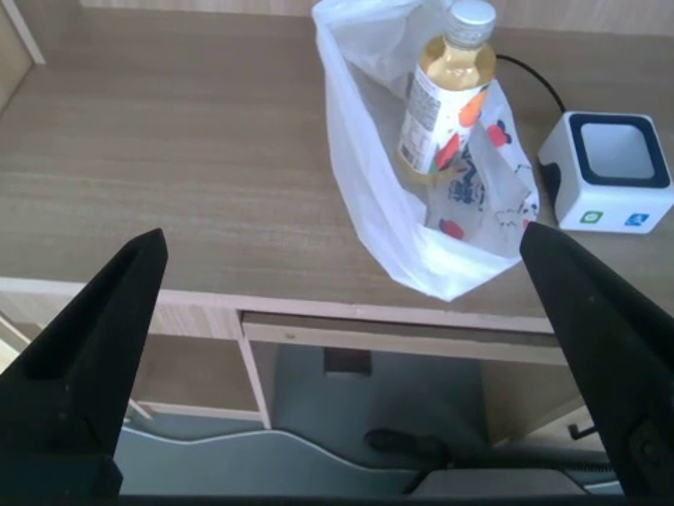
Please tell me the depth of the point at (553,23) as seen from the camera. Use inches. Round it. About 27 inches.
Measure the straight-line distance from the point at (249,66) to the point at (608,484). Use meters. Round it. I get 1.13 meters.
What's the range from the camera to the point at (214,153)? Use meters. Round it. About 0.51 meters.
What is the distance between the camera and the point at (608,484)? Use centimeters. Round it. Around 107 centimeters.
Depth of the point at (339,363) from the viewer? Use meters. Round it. I'd estimate 1.10 meters.
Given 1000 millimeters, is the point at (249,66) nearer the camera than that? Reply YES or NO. YES
